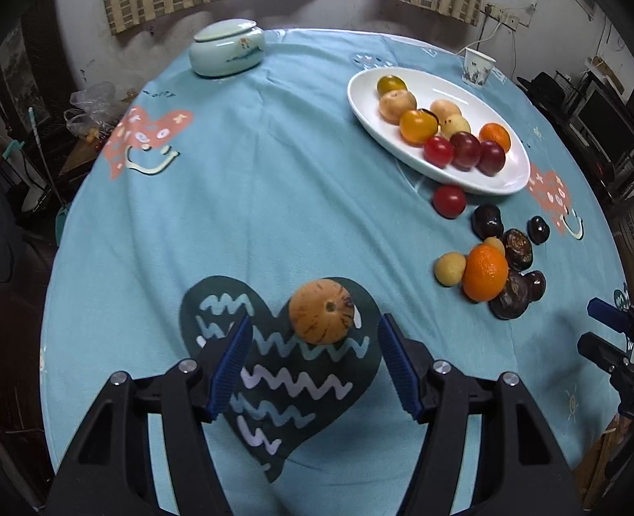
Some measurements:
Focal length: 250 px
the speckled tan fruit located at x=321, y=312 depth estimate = 14.3cm.
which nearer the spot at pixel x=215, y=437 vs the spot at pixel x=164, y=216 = The spot at pixel x=215, y=437.
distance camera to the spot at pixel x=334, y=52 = 34.9cm.
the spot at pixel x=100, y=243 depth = 17.5cm.
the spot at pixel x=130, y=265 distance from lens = 17.1cm.
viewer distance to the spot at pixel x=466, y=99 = 28.5cm.
